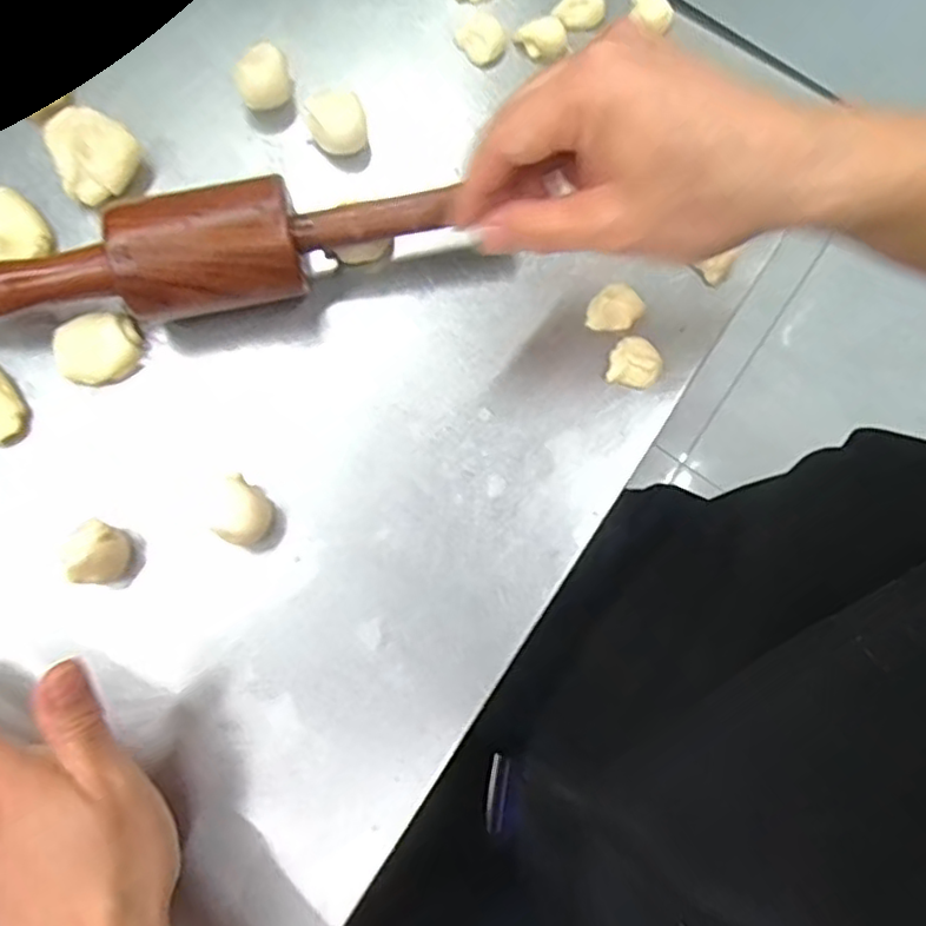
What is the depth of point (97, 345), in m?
0.387
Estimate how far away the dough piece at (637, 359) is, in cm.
39.7
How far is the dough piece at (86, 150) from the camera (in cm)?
40.6
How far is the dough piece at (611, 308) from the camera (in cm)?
40.2
